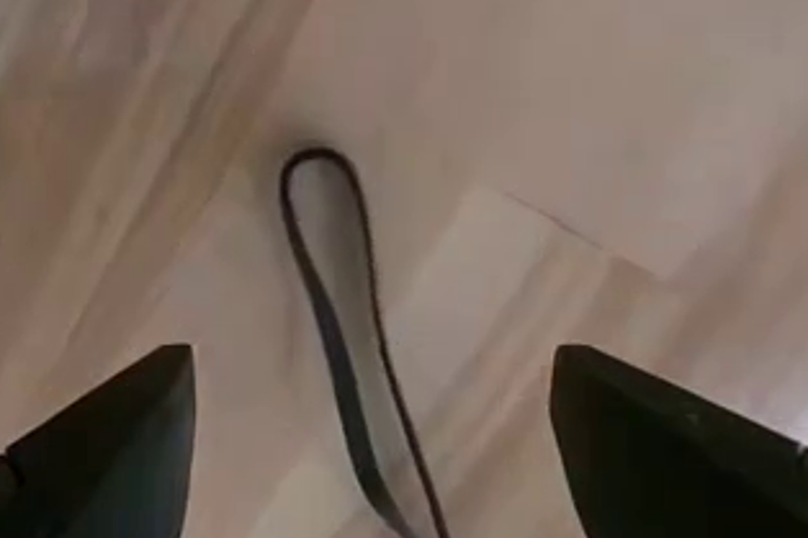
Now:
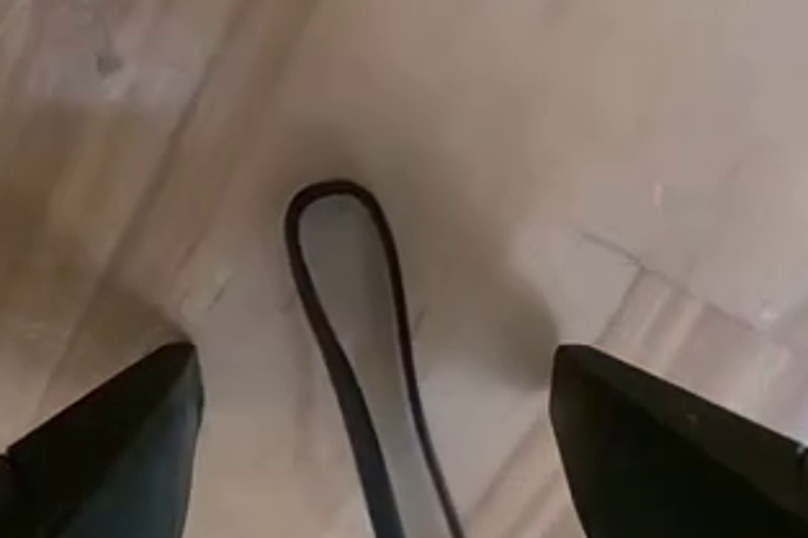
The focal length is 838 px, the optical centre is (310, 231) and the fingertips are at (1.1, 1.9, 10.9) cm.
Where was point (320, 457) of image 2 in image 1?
[303, 377]
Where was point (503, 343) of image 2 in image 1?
[451, 286]
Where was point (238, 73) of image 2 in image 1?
[244, 62]
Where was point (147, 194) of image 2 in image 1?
[170, 156]
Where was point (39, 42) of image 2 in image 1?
[89, 34]
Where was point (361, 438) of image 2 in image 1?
[338, 367]
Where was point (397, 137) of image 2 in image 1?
[367, 115]
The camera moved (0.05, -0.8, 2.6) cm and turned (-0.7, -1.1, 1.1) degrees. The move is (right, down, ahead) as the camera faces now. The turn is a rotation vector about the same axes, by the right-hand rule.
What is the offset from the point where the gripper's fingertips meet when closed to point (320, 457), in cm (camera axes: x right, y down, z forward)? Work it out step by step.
Same point in image 1: (303, 377)
Lens distortion: small
With the camera's turn undone = (303, 377) rotated by (0.7, 1.1, -1.1) degrees = (322, 366)
Shift in y = 366 - 457 = -91 px
Pixels from centre = 366 - 231 = 135 px
Depth = (focal length * move down - pixels from centre * move ahead) / shift = (838 * (-0.8) - 135 * 2.6) / (-91) = (-670.4 - 351) / (-91) = -1021.4 / (-91) = 11.2 cm
Right of the camera = (x - centre x) * depth / focal length = (320 - 310) * 11.2 / 838 = 0.1 cm
Down from the camera = (y - centre y) * depth / focal length = (457 - 231) * 11.2 / 838 = 3.0 cm
Offset = (right, down, depth) - fingertips = (0.1, 3.0, 11.2) - (1.1, 1.9, 10.9) = (-1.0, 1.1, 0.3) cm
Is that point where the fingertips would close? maybe
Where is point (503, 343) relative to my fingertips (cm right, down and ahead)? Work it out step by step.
Same point in image 1: (451, 286)
Lens distortion: small
With the camera's turn undone = (451, 286) rotated by (0.7, 1.1, -1.1) degrees = (468, 273)
Shift in y = 273 - 343 = -70 px
Pixels from centre = 273 - 231 = 42 px
Depth = (focal length * move down - pixels from centre * move ahead) / shift = (838 * (-0.8) - 42 * 2.6) / (-70) = (-670.4 - 109.2) / (-70) = -779.6 / (-70) = 11.1 cm
Right of the camera = (x - centre x) * depth / focal length = (503 - 310) * 11.1 / 838 = 2.6 cm
Down from the camera = (y - centre y) * depth / focal length = (343 - 231) * 11.1 / 838 = 1.5 cm
Offset = (right, down, depth) - fingertips = (2.6, 1.5, 11.1) - (1.1, 1.9, 10.9) = (1.5, -0.4, 0.2) cm
Is that point where the fingertips would close? yes
